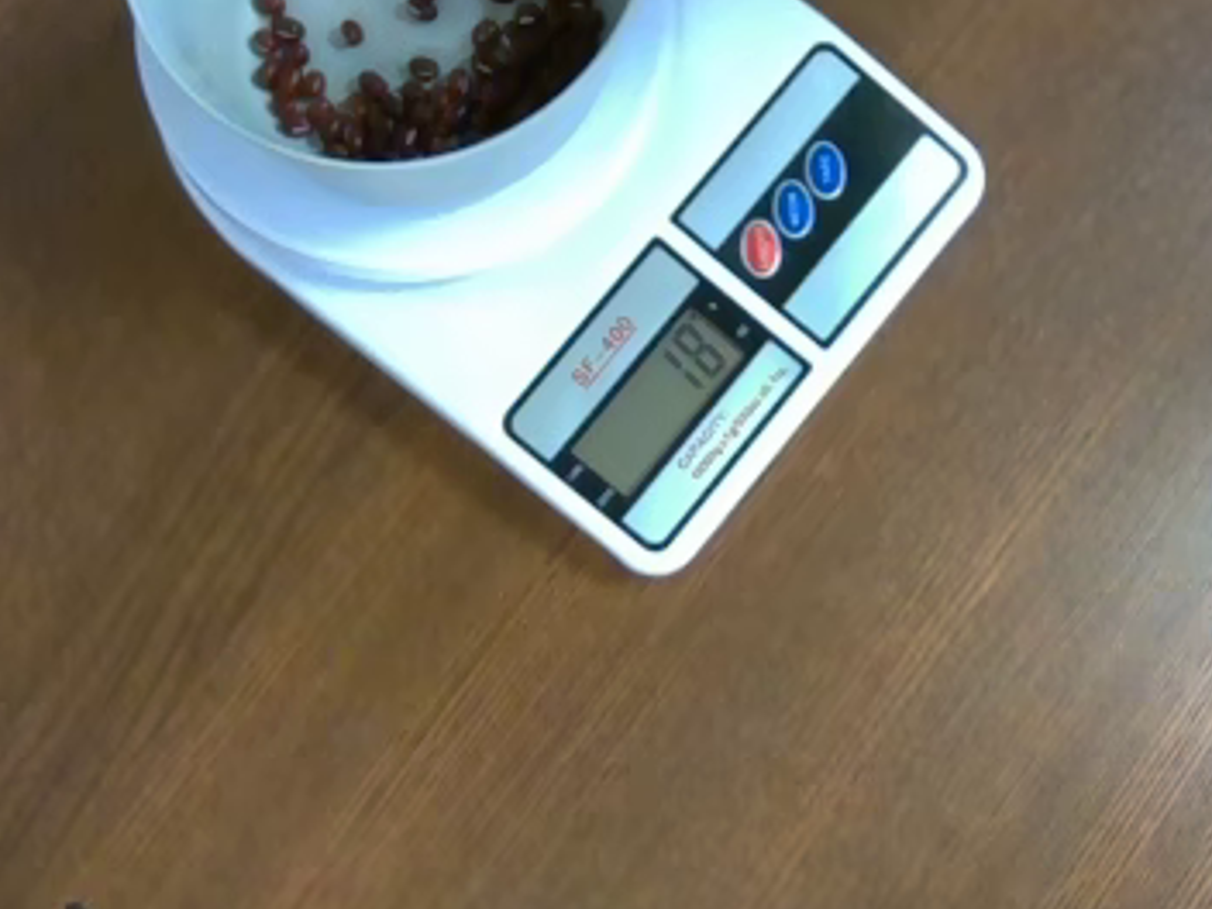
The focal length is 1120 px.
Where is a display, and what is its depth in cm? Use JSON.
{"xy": [662, 401], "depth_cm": 30.3}
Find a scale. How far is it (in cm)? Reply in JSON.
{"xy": [624, 301], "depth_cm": 30.2}
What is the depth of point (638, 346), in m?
0.302
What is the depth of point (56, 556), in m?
0.317
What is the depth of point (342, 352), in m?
0.323
